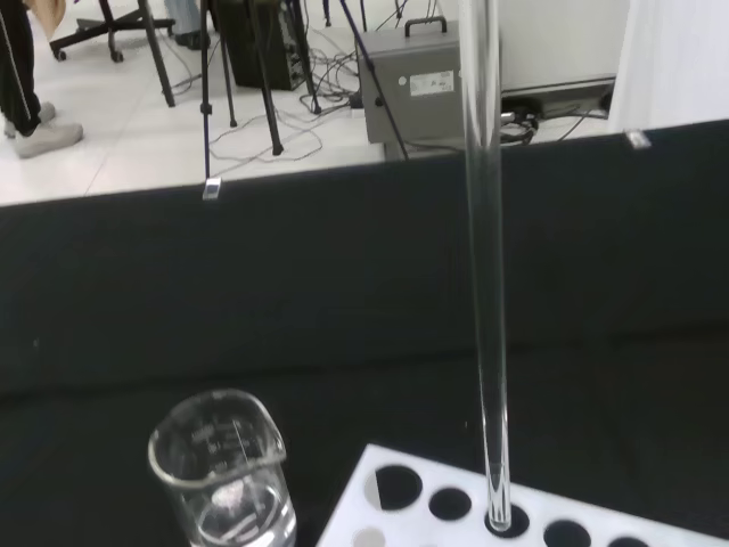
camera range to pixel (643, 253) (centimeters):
63.8
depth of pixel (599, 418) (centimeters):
49.2
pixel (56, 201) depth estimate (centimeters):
85.1
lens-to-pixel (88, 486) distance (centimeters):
49.6
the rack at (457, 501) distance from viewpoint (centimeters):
35.7
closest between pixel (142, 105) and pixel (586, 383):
pixel (586, 383)
